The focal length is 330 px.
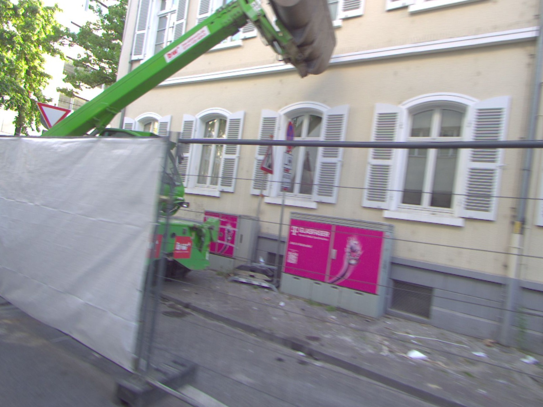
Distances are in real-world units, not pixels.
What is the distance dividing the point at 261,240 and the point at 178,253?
2289 mm

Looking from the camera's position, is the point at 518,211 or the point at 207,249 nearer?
the point at 518,211

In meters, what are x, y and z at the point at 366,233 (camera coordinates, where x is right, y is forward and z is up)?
(1.69, 5.86, -0.51)

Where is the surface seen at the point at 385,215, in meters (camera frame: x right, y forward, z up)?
(2.19, 6.31, -0.23)

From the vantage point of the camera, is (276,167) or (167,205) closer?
(167,205)

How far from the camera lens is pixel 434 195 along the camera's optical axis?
6039 mm

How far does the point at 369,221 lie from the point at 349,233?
0.74m

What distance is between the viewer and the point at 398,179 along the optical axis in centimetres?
631

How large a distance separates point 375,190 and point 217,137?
4.84m

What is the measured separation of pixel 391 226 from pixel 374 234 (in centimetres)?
31

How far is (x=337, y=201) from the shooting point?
22.8 feet

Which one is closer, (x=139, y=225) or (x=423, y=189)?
(x=139, y=225)

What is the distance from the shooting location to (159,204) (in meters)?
2.58

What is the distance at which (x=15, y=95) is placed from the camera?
25.1 metres

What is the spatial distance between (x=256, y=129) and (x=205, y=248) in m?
3.27

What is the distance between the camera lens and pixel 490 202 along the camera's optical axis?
17.5 ft

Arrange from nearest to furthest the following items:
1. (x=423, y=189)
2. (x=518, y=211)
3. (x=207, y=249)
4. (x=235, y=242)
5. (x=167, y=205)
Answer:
1. (x=167, y=205)
2. (x=518, y=211)
3. (x=423, y=189)
4. (x=207, y=249)
5. (x=235, y=242)

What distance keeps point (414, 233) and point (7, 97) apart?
91.0ft

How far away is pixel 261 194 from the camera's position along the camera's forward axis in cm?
732

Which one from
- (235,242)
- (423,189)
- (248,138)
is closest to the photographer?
(423,189)

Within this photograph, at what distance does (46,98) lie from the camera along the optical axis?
102 ft

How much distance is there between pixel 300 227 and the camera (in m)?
6.62

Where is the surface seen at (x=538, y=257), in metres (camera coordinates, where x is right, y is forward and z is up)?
(4.14, 4.91, -0.80)
